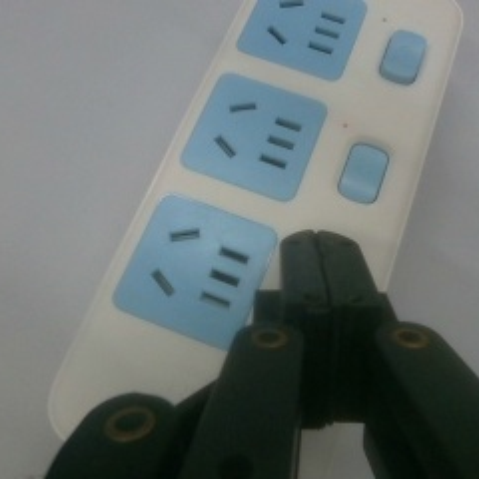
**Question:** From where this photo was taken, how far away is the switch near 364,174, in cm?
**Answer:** 12.4 cm

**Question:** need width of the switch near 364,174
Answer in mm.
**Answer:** 11 mm

